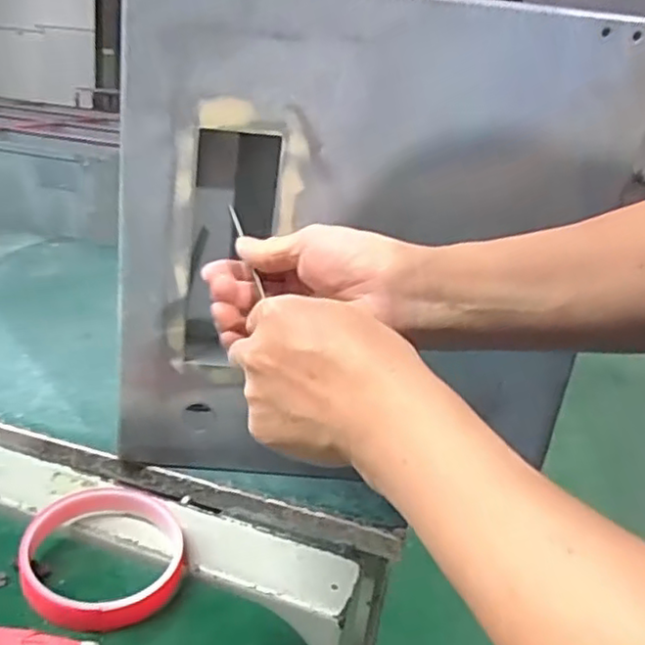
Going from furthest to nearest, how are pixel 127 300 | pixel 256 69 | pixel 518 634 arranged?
pixel 127 300 → pixel 256 69 → pixel 518 634

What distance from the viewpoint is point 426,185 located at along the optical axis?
16.51 inches

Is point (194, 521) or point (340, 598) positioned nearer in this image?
point (340, 598)

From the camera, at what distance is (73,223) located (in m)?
1.723

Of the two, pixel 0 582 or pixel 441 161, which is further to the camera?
pixel 441 161

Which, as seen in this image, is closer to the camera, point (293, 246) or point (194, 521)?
point (293, 246)

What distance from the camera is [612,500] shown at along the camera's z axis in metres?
1.656

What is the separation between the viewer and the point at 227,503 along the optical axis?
0.460 m

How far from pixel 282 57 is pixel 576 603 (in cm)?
31.0

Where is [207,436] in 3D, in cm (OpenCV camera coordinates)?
(-8.1, 8.0, 46.4)

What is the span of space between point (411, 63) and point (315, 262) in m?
0.135

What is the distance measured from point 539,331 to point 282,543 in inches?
7.35

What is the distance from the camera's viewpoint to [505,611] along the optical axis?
0.195 metres

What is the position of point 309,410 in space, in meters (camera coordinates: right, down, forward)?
(-0.006, 0.035, 0.268)

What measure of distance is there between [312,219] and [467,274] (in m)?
0.129

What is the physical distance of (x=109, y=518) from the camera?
1.256 feet

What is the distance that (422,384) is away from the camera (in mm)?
251

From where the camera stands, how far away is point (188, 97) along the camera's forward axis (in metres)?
0.385

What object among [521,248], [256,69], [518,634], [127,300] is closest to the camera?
[518,634]

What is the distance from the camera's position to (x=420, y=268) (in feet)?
1.057

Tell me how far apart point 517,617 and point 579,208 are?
306mm

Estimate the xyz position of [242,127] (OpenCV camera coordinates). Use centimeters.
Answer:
(-4.7, -11.3, 39.1)

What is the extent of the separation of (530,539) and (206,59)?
0.995 ft
